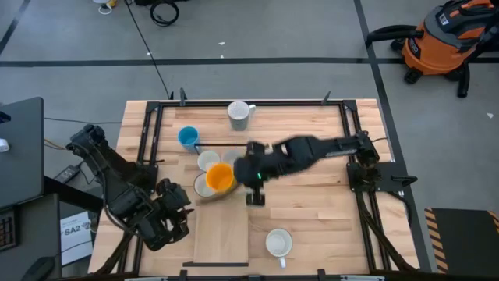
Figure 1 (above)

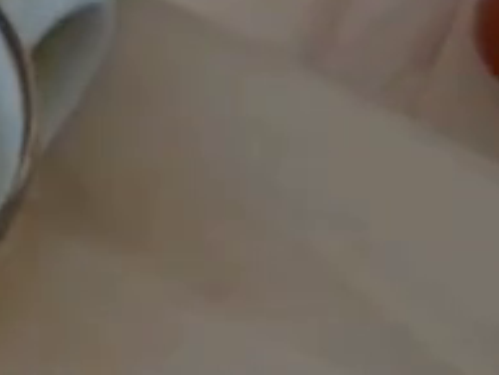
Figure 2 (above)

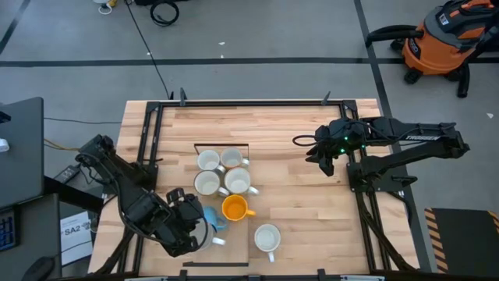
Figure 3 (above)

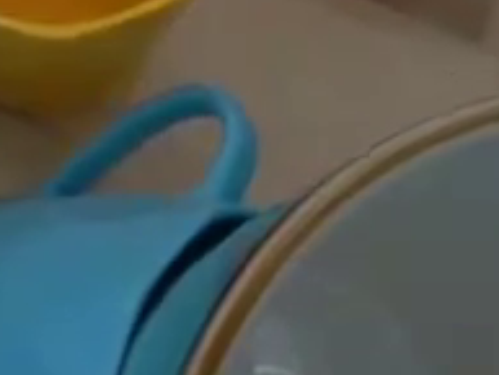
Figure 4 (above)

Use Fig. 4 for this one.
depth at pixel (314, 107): 30.9 cm
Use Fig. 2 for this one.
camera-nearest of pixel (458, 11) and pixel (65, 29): Pixel (65, 29)
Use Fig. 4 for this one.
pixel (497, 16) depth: 38.3 cm
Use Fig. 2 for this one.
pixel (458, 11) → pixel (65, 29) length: 25.4 cm
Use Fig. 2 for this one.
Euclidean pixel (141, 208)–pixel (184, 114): 4.1 cm
